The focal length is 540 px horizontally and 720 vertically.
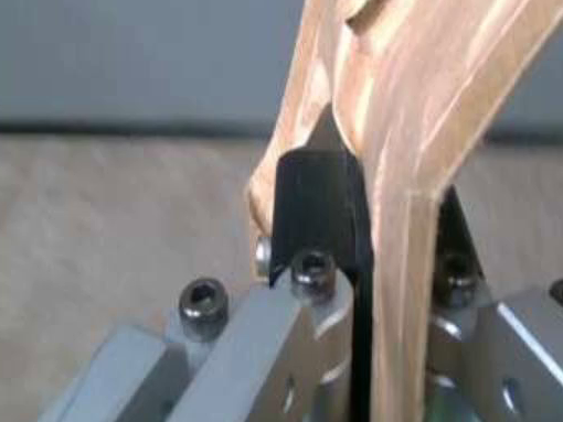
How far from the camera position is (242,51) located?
48.2cm

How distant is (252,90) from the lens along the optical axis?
0.509 m

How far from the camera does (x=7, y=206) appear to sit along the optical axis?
0.542 m

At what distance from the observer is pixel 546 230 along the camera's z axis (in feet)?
1.422

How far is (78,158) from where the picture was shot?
56.3 centimetres

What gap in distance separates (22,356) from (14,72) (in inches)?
8.98

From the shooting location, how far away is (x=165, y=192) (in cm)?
52.2

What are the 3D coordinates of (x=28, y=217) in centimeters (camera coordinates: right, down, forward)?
(-24.3, 0.4, 53.0)

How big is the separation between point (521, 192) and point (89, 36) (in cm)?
40.5

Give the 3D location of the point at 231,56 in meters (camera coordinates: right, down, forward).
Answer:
(-0.046, -0.106, 0.487)

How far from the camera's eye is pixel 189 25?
1.558ft

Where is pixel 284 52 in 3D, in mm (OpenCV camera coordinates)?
(3, -107, 473)

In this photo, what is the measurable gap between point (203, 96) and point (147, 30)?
72mm

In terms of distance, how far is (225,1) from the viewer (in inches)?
17.82

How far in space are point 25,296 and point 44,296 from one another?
18 mm

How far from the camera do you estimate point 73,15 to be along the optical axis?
1.616ft

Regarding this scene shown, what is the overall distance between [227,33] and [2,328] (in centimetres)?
26.6

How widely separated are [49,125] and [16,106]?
3.6cm
